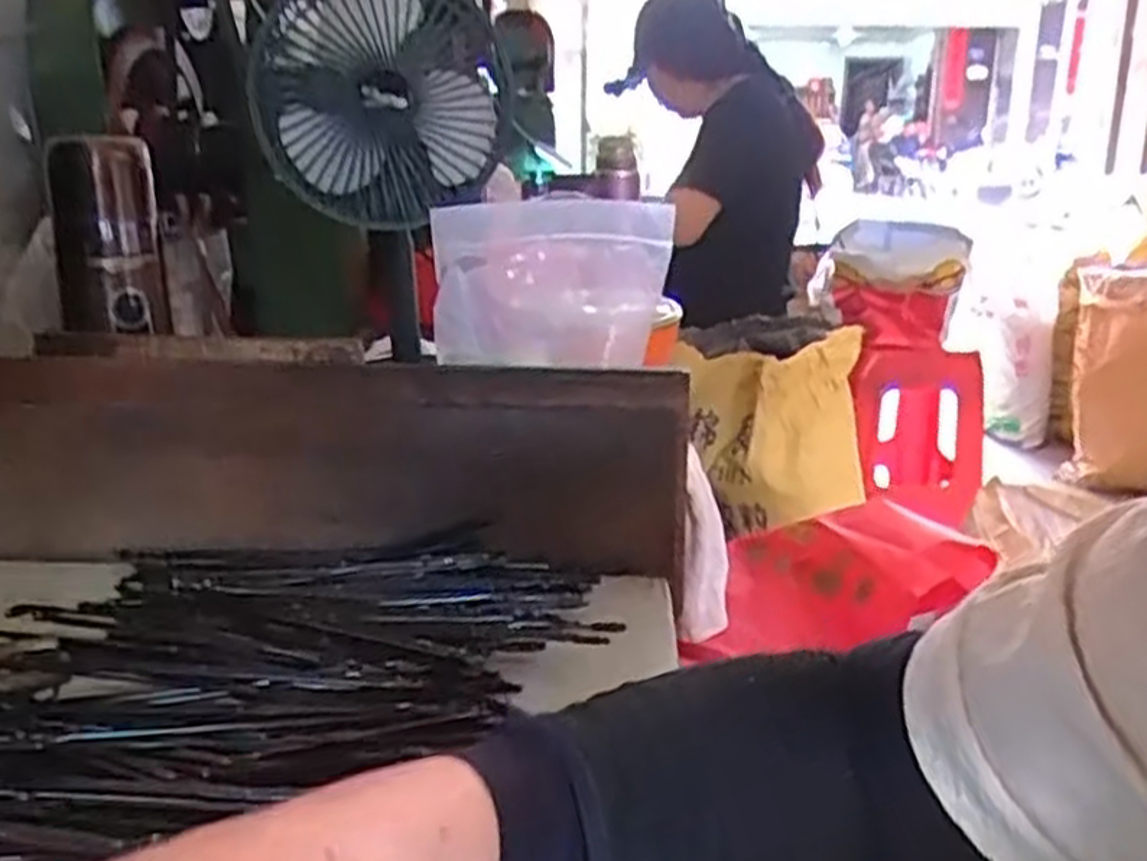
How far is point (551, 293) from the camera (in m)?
0.599
